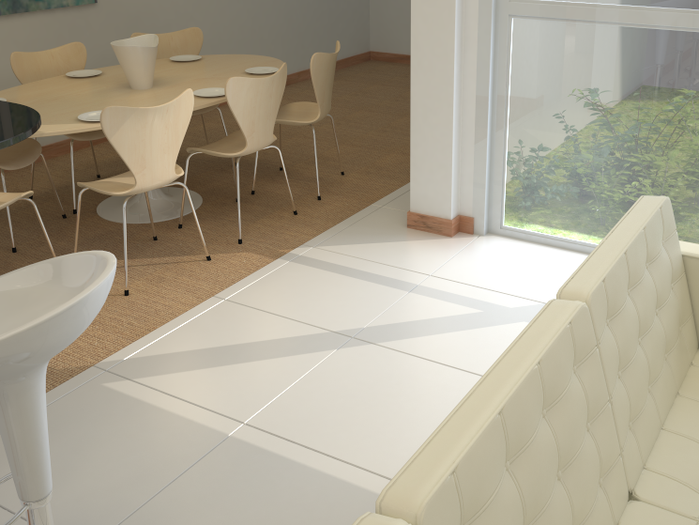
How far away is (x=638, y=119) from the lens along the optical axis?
3882 mm

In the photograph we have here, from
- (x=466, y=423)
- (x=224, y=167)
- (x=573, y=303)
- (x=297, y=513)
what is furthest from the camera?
(x=224, y=167)

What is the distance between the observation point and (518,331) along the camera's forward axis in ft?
11.7

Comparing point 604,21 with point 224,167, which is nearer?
point 604,21

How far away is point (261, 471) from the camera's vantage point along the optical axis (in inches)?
110

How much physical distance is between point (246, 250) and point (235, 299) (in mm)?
578

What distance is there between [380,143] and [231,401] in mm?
3434

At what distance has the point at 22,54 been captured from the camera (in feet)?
16.3

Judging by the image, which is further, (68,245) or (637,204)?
(68,245)

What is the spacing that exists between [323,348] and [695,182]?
6.33ft

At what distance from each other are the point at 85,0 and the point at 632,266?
501cm

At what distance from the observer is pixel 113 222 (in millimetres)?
4858

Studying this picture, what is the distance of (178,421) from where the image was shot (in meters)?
3.06

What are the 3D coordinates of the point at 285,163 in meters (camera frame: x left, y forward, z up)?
(0.44, 5.80, 0.69)

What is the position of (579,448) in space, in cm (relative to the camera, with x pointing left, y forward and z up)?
(-47, 172, -38)

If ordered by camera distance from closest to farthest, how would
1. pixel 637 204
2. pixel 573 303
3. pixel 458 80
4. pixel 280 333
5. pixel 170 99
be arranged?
1. pixel 573 303
2. pixel 637 204
3. pixel 280 333
4. pixel 458 80
5. pixel 170 99

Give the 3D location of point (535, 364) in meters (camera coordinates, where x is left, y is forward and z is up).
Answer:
(-0.35, 1.58, -0.19)

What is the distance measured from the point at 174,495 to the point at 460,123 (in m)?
2.46

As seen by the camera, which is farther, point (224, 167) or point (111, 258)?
point (224, 167)

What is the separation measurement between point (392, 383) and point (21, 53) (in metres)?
3.21

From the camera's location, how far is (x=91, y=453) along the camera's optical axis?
291cm

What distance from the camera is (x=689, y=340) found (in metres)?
2.45

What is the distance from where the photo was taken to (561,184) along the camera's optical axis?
422cm
